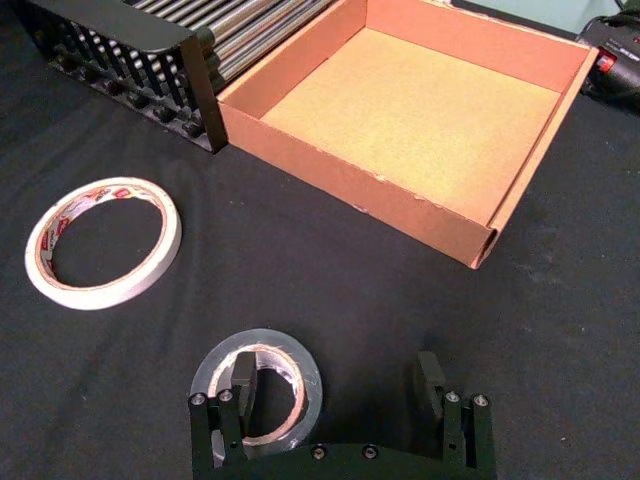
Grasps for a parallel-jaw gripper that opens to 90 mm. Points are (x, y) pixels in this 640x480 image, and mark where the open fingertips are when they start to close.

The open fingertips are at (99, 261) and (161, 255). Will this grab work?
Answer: No

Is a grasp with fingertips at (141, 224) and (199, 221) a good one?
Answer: Yes

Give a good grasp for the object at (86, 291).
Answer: [[22, 300], [73, 265]]

